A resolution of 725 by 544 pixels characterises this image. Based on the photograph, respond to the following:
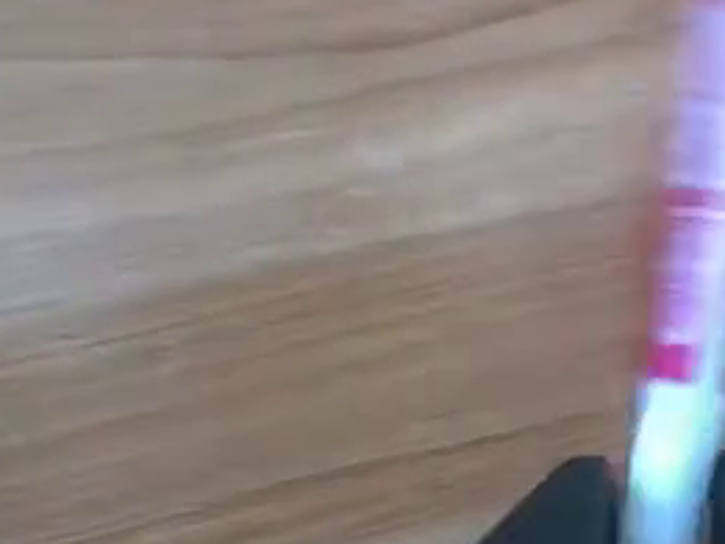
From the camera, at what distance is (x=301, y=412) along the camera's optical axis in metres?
0.093

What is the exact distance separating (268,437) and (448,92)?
1.53 inches

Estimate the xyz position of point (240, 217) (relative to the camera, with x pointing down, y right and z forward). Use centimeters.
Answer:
(-0.5, -1.1, 9.2)

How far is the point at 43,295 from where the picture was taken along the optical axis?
91mm

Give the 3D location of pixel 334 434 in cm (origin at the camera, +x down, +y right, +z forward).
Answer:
(1.6, -0.2, 9.3)

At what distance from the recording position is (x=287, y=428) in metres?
0.093

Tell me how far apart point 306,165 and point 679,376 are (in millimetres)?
44

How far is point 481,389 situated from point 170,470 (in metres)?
0.031

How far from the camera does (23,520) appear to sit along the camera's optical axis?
0.090 metres

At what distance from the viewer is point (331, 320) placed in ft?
0.304

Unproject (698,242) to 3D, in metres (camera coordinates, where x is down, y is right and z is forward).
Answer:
(-0.003, 0.035, 0.091)

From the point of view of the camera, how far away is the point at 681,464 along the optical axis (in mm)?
89

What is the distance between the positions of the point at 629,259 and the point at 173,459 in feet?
0.165

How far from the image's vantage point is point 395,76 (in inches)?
3.63

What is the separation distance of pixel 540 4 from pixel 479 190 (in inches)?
0.79

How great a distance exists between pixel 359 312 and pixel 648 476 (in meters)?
0.035

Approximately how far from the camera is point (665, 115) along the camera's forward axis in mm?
93

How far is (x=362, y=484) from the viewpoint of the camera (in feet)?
0.307
